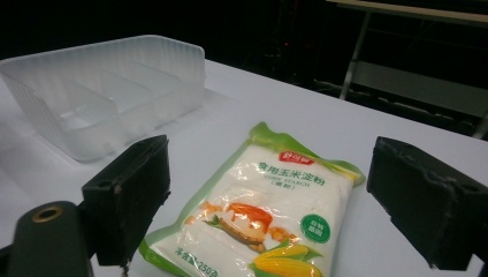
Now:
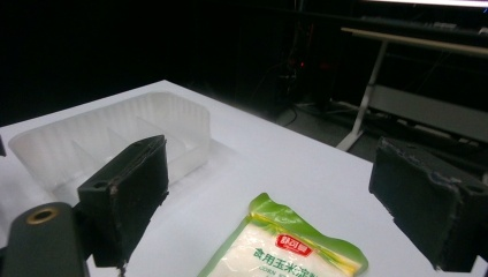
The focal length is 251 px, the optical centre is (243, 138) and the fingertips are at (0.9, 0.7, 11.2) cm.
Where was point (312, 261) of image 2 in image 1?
[315, 169]
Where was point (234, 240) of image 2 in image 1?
[237, 158]
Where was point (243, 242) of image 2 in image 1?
[246, 159]
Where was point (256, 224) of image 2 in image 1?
[257, 145]
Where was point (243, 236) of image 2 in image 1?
[246, 154]
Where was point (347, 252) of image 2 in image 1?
[345, 166]
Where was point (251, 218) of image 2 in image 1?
[252, 141]
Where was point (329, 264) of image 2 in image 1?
[332, 171]
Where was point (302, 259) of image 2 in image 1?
[305, 167]
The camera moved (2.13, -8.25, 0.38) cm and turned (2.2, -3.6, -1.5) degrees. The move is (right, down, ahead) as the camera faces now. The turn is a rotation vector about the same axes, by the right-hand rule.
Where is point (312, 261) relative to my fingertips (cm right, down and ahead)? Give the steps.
In image 1: (315, 169)
Lens distortion: small
Without the rotation = (315, 169) rotated by (-2.2, 3.6, 1.5) degrees = (332, 182)
Parallax in y = 182 - 261 = -79 px
Pixels from centre = 182 - 138 = 44 px
Depth = (focal length * move down - pixels from centre * move ahead) / parallax = (251 * (-8.25) - 44 * 0.38) / (-79) = (-2070.75 - 16.72) / (-79) = -2087.47 / (-79) = 26.4 cm
Right of the camera: about 7.4 cm
Down from the camera: about 13.1 cm
From the fingertips = (right, down, depth) - fingertips = (7.4, 13.1, 26.4) - (0.9, 0.7, 11.2) = (6.5, 12.4, 15.2) cm
Is that point where the fingertips would close? no
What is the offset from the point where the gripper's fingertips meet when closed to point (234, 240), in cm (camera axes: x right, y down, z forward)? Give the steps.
In image 1: (237, 158)
Lens distortion: small
Without the rotation = (237, 158) rotated by (-2.2, 3.6, 1.5) degrees = (252, 168)
Parallax in y = 168 - 240 = -72 px
Pixels from centre = 168 - 138 = 30 px
Depth = (focal length * move down - pixels from centre * move ahead) / parallax = (251 * (-8.25) - 30 * 0.38) / (-72) = (-2070.75 - 11.4) / (-72) = -2082.15 / (-72) = 28.9 cm
Right of the camera = (x - centre x) * depth / focal length = (234 - 243) * 28.9 / 251 = -1.0 cm
Down from the camera = (y - centre y) * depth / focal length = (240 - 138) * 28.9 / 251 = 11.7 cm
From the fingertips = (right, down, depth) - fingertips = (-1.0, 11.7, 28.9) - (0.9, 0.7, 11.2) = (-1.9, 11.0, 17.7) cm
Is that point where the fingertips would close? no
